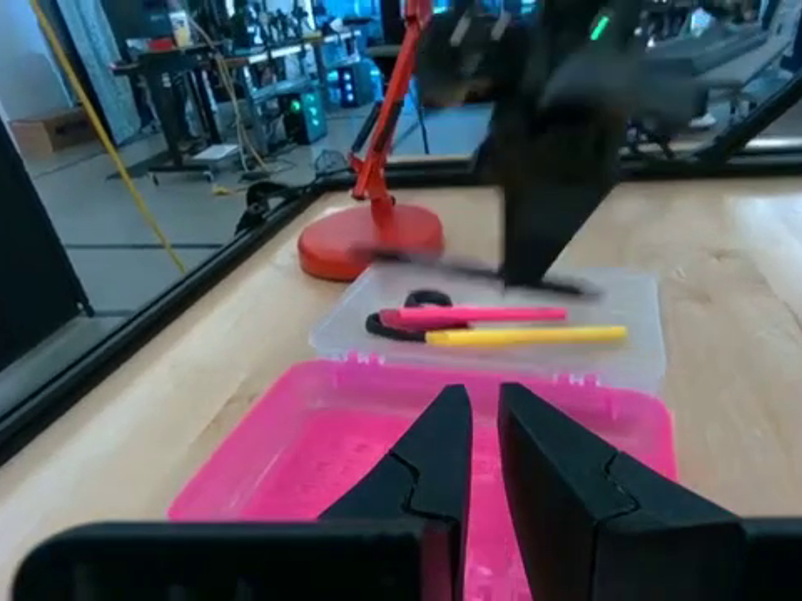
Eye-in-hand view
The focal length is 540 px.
forward gripper travel left to the pink pen @ (415, 318):
27 cm
range to the yellow pen @ (593, 333) from gripper tips:
29 cm
the pink pen @ (415, 318) lateral displacement from the fingertips:
left 2 cm
